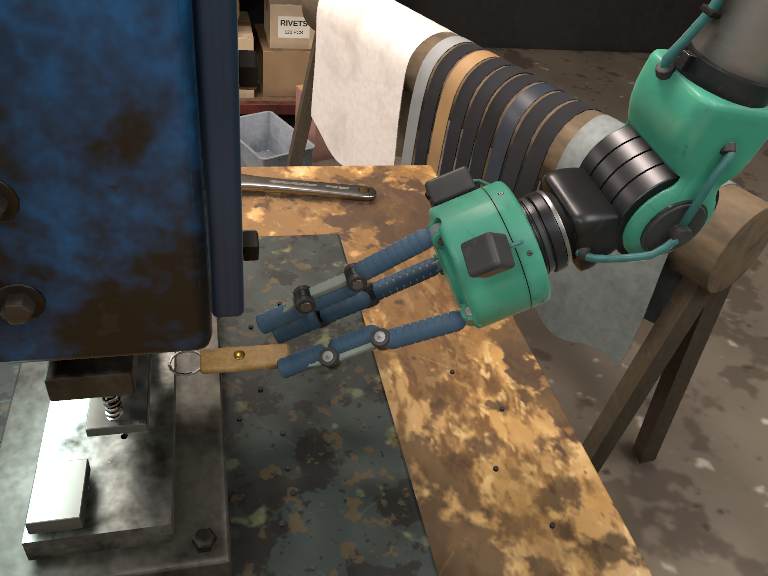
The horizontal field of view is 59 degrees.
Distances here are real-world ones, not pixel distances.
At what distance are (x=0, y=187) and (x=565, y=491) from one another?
49.1 centimetres

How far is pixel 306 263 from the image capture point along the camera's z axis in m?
0.739

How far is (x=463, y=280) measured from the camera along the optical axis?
47.6 centimetres

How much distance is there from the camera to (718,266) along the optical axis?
3.572 feet

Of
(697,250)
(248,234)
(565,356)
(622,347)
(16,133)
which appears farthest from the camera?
(565,356)

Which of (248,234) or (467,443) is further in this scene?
(467,443)

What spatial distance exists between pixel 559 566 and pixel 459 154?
1.078 m

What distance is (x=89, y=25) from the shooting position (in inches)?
9.70

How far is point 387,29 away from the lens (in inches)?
63.51

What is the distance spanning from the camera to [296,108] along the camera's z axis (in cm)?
257.0

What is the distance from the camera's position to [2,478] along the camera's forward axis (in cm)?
46.8

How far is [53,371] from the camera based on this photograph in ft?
1.349

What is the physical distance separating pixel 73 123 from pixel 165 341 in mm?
123

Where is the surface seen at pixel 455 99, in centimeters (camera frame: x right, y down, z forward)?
(15.4, -40.6, 146.2)

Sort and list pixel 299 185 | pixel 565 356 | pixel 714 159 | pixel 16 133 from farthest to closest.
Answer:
pixel 565 356
pixel 299 185
pixel 714 159
pixel 16 133

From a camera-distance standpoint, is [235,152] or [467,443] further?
[467,443]

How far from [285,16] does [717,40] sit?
2360mm

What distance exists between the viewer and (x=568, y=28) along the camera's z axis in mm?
3836

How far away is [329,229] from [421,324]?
0.375 metres

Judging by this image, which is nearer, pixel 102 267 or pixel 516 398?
pixel 102 267

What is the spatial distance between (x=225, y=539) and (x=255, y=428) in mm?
119

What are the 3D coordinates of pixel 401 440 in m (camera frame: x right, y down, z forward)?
(0.016, 0.137, 0.610)

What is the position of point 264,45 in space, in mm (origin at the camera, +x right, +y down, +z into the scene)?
(-462, -937, 2624)
